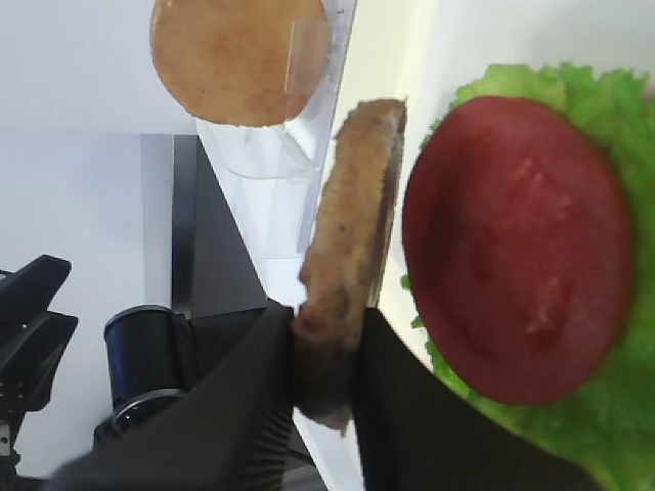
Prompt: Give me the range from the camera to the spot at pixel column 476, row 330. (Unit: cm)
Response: 14cm

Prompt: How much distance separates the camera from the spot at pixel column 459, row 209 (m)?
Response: 0.15m

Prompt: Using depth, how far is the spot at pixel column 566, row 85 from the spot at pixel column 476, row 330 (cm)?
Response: 7cm

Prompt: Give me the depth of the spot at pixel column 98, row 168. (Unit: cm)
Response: 118cm

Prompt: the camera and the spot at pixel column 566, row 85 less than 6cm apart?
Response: nope

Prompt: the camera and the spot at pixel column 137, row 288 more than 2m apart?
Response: nope

